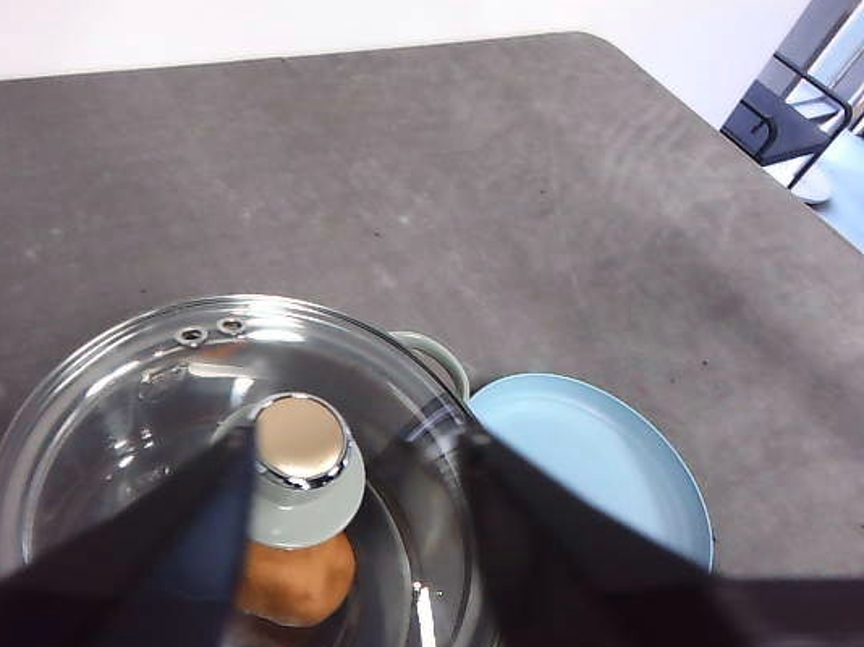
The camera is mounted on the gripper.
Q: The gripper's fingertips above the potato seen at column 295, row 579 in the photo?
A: Yes.
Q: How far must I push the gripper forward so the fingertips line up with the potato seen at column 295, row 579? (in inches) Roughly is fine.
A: Approx. 6 in.
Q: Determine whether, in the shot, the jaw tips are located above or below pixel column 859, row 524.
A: Above.
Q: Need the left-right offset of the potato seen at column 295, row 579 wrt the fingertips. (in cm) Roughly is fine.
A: 3 cm left.
